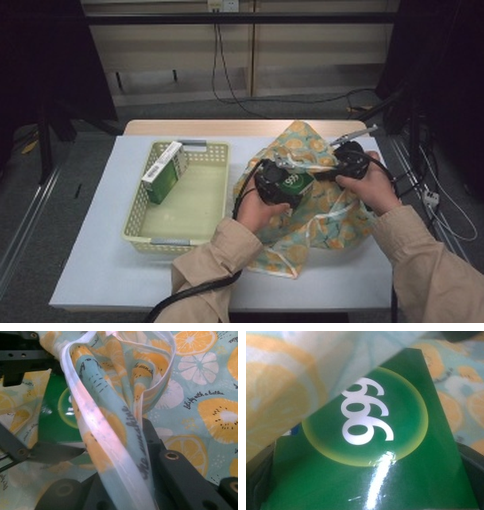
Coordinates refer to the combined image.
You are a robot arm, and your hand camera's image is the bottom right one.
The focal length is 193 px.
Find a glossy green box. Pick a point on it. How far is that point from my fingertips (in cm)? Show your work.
Where the fingertips would meet: pixel (359, 450), depth ≈ 11.4 cm
Glossy green box: pixel (363, 465), depth ≈ 6.7 cm
Forward = object depth - fingertip depth = 6.7 - 11.4 = -4.7 cm
Right of the fingertips ≈ -0.2 cm
Down from the fingertips ≈ 0.2 cm
Straight-line distance = √(forward² + right² + down²) = √((-4.7)² + (-0.2)² + 0.2²) = 4.7 cm
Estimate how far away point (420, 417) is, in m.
0.076
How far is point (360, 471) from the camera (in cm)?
6.6
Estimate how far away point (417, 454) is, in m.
0.069
